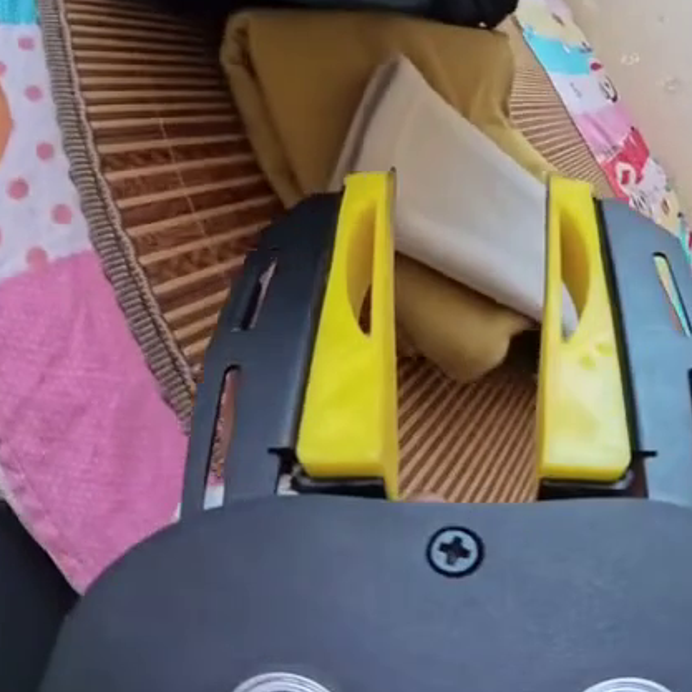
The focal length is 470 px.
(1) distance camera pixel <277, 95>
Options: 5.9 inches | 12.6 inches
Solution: 12.6 inches
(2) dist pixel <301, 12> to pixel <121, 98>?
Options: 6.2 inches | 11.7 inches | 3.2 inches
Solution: 6.2 inches
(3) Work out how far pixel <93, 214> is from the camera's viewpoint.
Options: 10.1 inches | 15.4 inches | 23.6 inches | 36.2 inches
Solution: 10.1 inches
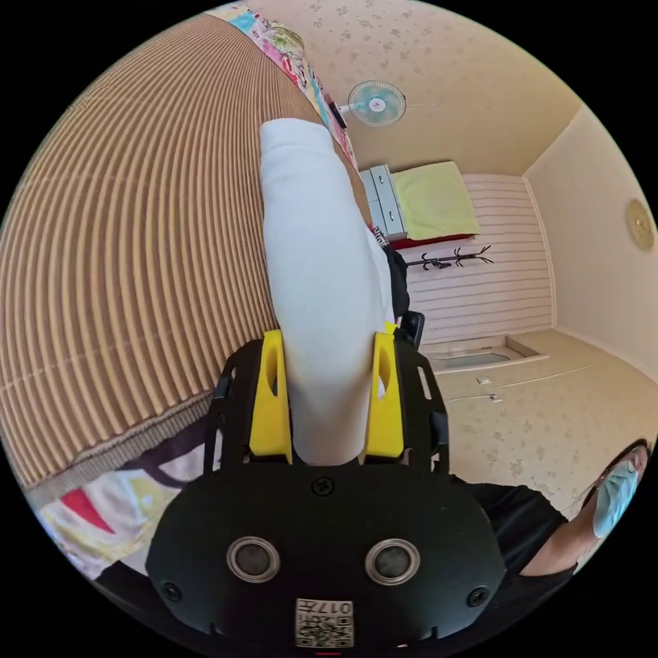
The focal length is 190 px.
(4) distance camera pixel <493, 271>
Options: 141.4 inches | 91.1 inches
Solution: 91.1 inches
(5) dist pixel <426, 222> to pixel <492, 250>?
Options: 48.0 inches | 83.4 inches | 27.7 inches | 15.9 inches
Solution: 48.0 inches
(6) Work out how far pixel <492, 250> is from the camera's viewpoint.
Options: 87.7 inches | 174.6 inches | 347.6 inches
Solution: 87.7 inches
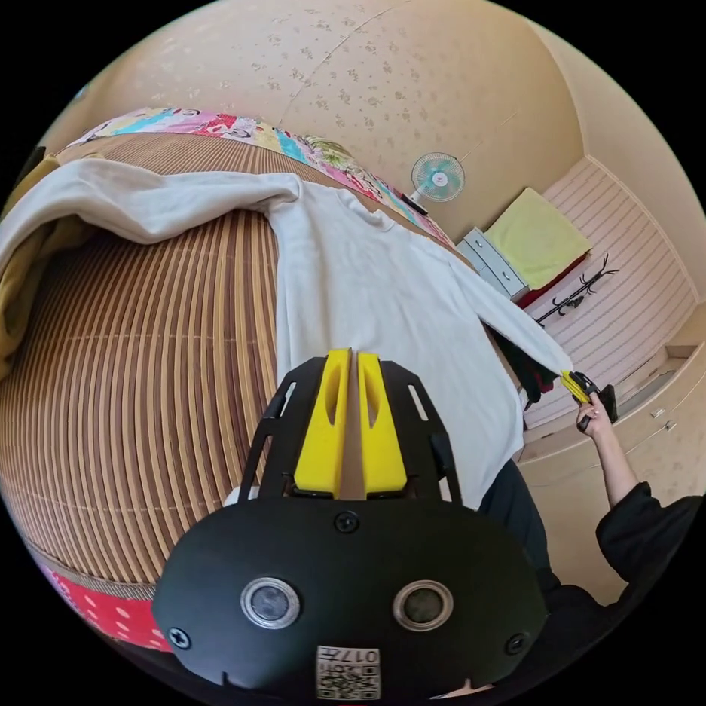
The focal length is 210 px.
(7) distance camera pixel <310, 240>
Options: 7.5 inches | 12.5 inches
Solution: 12.5 inches
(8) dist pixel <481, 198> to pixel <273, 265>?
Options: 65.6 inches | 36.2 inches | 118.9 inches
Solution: 118.9 inches
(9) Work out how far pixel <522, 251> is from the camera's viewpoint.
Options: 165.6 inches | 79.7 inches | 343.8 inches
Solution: 79.7 inches
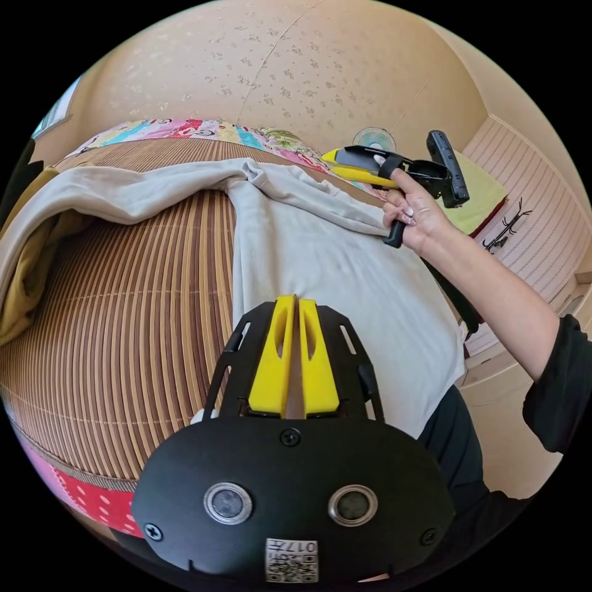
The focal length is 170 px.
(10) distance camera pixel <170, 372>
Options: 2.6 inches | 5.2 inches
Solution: 5.2 inches
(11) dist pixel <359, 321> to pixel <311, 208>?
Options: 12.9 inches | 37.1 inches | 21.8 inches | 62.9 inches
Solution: 12.9 inches
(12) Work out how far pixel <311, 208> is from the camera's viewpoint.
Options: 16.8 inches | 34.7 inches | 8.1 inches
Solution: 16.8 inches
